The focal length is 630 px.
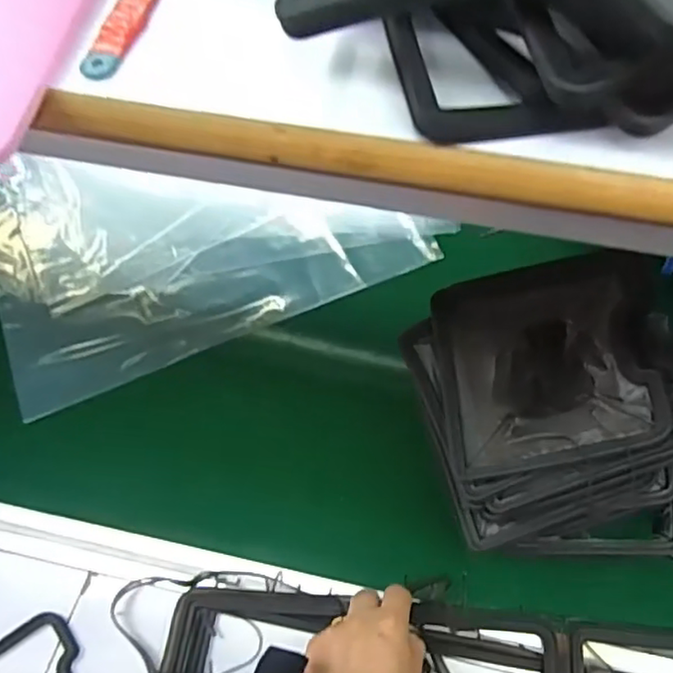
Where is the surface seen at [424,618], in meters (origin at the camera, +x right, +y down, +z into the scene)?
(0.071, 0.229, 0.472)

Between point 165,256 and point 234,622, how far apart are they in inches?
15.79

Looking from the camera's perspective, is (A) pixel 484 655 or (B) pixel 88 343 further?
(B) pixel 88 343

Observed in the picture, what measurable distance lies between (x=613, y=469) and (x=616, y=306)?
0.116 m

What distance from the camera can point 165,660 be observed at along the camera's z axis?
49.4cm

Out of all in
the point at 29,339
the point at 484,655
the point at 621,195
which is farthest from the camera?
the point at 29,339

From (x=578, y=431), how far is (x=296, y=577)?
0.911 ft

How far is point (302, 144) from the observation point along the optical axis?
0.806ft

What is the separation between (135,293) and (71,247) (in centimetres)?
10.2

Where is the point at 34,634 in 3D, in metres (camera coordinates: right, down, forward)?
(-0.245, 0.249, 0.529)

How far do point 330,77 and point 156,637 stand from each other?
44.5 centimetres

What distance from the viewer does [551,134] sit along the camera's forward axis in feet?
0.712

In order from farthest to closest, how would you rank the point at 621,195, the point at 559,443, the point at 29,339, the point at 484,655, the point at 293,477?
the point at 293,477
the point at 29,339
the point at 484,655
the point at 559,443
the point at 621,195

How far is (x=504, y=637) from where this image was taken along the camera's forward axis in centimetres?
45.9

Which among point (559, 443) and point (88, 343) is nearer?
point (559, 443)

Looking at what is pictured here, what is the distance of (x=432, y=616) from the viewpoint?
1.549 ft

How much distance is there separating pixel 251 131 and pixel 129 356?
1.658 feet

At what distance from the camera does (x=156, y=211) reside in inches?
30.06

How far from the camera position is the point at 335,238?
2.327ft

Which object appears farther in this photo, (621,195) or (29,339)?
(29,339)

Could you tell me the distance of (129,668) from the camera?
0.503 metres

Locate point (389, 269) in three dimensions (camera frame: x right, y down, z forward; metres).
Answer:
(0.062, -0.067, 0.687)

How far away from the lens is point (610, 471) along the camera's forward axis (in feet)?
1.212
